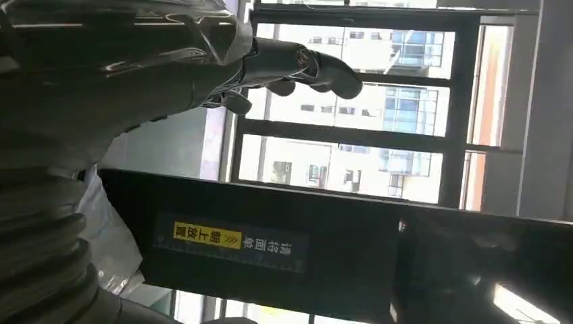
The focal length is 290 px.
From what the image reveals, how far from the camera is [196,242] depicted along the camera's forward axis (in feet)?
1.19

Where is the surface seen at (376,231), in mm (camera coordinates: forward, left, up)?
(321, -95, -75)

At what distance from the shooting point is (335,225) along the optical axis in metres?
0.33

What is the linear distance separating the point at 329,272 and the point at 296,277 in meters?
0.04

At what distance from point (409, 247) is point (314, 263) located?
0.349ft

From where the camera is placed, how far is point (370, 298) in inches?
12.64

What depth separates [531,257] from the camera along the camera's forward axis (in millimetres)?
298

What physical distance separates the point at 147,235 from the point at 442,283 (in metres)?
0.36

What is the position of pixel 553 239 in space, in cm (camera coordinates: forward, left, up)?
(29.7, -27.2, -7.9)

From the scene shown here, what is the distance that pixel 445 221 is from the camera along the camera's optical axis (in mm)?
311

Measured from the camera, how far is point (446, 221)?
31.1cm

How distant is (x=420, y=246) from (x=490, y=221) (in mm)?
77

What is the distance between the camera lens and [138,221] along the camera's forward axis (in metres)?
0.38

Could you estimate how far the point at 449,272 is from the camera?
1.015 feet

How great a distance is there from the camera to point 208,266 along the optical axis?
0.36m

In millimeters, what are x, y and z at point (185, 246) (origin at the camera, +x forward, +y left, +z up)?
(366, 135, -105)

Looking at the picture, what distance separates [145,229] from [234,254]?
127 millimetres

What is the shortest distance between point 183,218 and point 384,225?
0.805ft
